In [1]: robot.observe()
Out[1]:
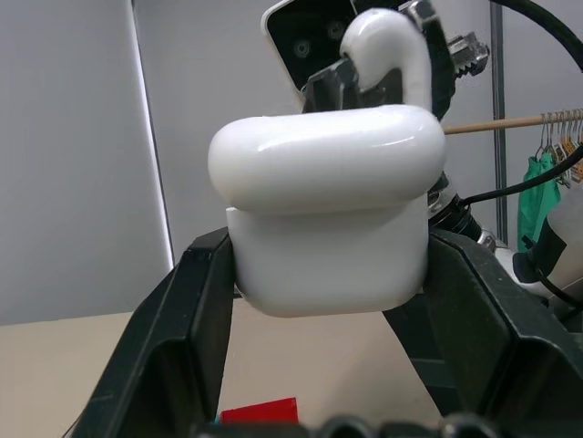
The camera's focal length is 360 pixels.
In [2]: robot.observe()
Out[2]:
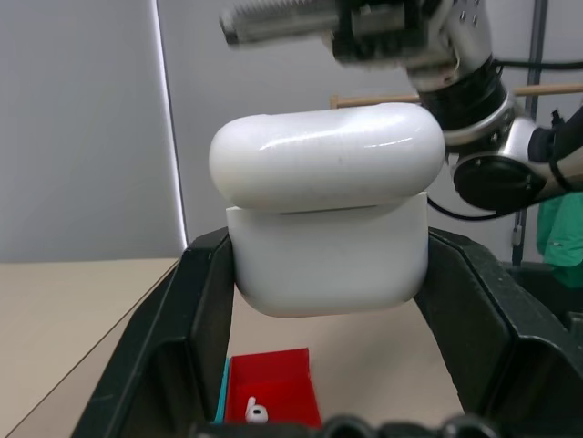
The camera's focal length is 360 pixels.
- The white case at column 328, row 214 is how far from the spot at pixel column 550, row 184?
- 27.6 cm
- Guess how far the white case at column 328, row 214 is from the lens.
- 8.4 cm
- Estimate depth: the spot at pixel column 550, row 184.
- 27.8 cm
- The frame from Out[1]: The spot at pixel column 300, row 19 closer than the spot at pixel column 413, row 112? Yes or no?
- no
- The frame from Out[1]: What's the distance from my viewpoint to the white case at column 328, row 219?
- 8.5 cm
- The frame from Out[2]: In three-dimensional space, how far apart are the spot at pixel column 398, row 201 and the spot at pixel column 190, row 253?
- 4.9 cm
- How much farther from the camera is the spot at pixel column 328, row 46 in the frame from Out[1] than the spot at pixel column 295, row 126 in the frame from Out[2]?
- 10.3 cm
